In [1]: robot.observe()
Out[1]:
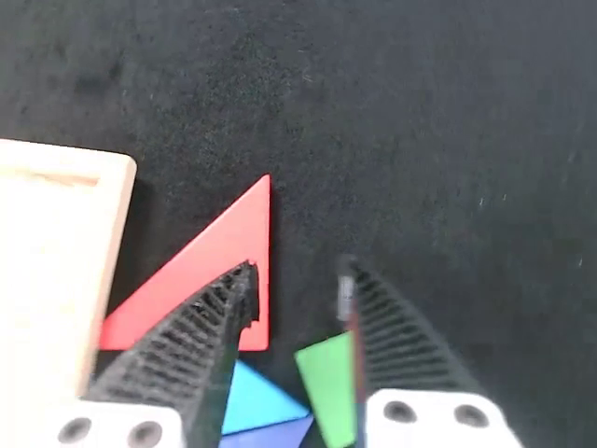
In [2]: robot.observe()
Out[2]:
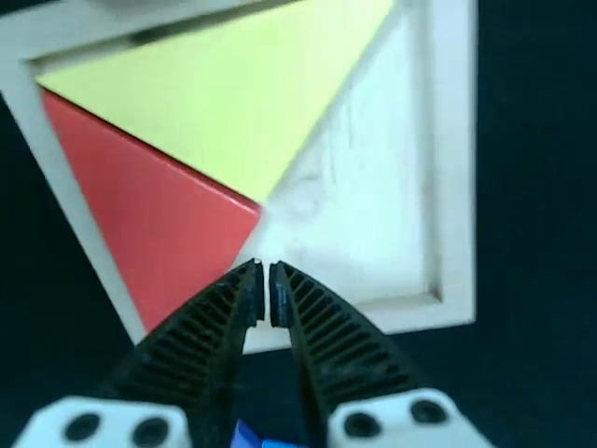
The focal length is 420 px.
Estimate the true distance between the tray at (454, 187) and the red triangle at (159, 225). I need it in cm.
9.3cm

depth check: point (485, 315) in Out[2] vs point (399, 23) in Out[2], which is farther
point (485, 315) in Out[2]

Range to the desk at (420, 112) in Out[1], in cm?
18.8cm

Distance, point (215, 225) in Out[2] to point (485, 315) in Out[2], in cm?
10.3cm

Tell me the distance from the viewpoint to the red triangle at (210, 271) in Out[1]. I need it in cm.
15.6cm

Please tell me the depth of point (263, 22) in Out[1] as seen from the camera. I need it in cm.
19.3cm

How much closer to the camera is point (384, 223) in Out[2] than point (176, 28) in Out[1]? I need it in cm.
5.4cm

